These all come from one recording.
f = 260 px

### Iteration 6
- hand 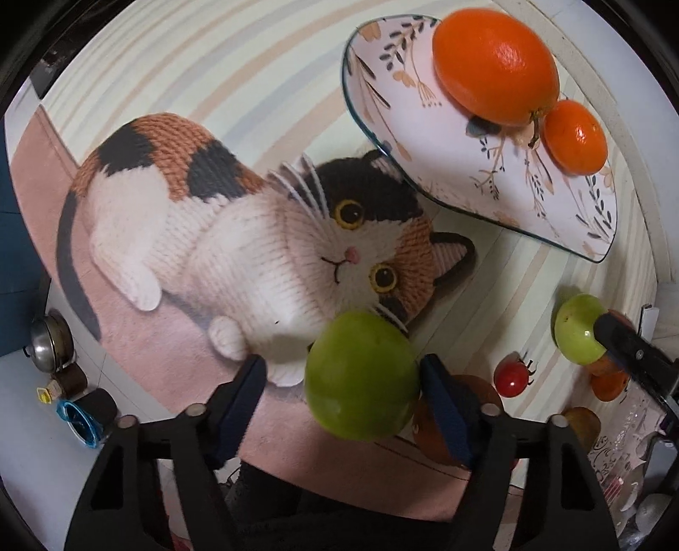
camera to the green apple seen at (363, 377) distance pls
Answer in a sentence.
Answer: I'd say 9.6 cm.

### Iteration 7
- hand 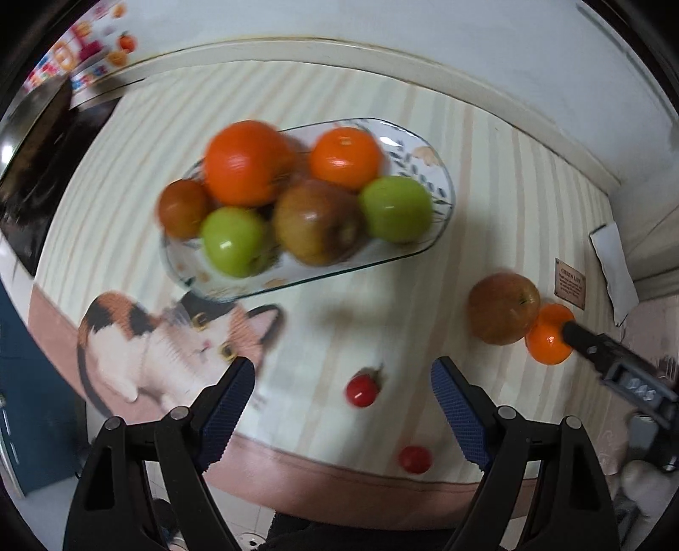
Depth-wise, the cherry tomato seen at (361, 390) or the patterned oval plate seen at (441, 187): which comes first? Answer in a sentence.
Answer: The cherry tomato is closest.
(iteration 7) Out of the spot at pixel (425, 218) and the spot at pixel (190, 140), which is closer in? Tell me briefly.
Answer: The spot at pixel (425, 218), it seems.
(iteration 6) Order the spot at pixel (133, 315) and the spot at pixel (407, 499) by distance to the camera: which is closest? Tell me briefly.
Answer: Looks like the spot at pixel (133, 315).
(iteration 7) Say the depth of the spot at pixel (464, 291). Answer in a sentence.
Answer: It's roughly 22.8 cm from the lens.
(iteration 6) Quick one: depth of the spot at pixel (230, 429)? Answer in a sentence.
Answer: I'd estimate 7.1 cm.
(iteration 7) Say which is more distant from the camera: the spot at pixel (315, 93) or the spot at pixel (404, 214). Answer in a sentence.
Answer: My answer is the spot at pixel (315, 93).
